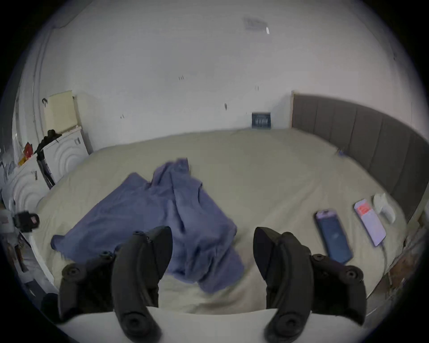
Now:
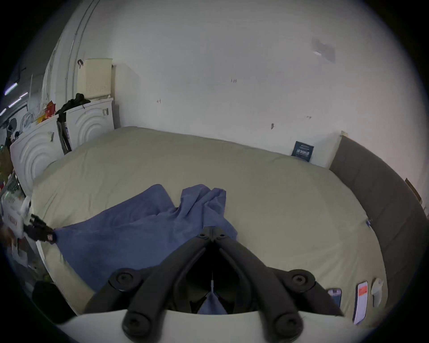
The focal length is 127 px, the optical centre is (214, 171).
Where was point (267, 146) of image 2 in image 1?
[227, 125]
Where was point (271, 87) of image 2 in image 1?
[215, 74]
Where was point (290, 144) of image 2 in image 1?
[247, 118]
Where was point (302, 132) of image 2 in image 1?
[255, 103]
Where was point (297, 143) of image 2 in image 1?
[253, 114]
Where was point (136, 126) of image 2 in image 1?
[108, 146]
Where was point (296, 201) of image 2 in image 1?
[256, 153]
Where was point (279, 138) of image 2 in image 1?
[235, 116]
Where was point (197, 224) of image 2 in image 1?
[167, 185]
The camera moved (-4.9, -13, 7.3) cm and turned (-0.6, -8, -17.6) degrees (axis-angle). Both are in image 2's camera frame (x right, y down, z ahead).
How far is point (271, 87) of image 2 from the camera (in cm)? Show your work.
Match in image 1: (215, 74)
Lens distortion: too large to triangulate
Depth ≈ 70.7 cm
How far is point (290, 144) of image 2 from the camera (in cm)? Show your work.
Match in image 1: (247, 118)
Lens distortion: too large to triangulate
Depth ≈ 86.9 cm
